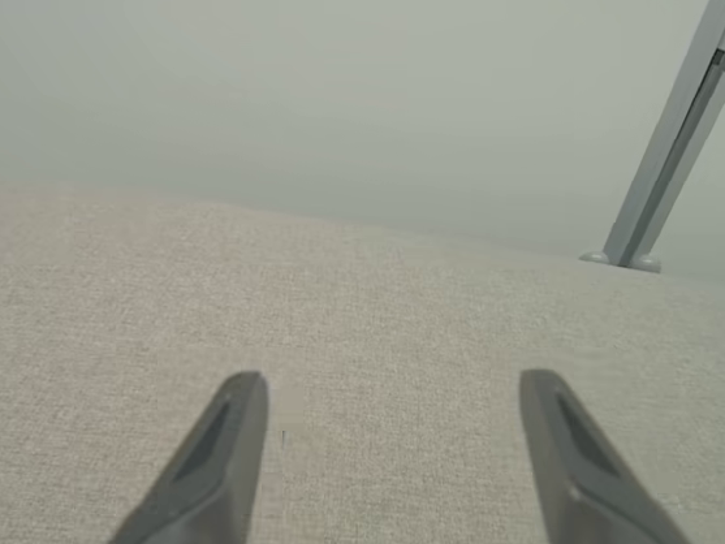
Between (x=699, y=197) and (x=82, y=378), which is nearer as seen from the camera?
(x=82, y=378)

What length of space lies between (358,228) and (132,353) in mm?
214

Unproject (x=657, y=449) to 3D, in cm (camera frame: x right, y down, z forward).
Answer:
(13.9, 8.3, 28.2)

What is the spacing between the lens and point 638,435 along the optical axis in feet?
0.948

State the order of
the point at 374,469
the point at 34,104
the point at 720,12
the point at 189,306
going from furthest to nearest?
1. the point at 34,104
2. the point at 720,12
3. the point at 189,306
4. the point at 374,469

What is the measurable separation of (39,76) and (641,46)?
0.614 m

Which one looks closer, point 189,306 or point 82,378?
point 82,378

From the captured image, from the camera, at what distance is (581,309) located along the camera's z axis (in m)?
0.394

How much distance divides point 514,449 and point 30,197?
357 millimetres

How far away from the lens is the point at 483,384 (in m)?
0.308

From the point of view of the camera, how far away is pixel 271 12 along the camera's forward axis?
2.149 ft

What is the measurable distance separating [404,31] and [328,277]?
1.219 feet

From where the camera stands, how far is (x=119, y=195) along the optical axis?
46.4cm

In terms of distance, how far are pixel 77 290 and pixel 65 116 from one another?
44.3cm

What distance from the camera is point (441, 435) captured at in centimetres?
27.4

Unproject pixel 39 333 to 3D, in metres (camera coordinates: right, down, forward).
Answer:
(-0.150, 0.030, 0.305)

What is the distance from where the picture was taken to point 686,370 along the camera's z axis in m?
0.344

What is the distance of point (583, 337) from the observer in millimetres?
360

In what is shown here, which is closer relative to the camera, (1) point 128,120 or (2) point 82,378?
(2) point 82,378

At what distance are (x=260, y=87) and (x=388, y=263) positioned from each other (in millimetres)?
351

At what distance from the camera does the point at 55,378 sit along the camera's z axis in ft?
0.915

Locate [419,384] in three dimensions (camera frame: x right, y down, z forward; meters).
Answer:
(0.028, 0.054, 0.302)

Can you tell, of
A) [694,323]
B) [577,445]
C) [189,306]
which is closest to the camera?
[577,445]
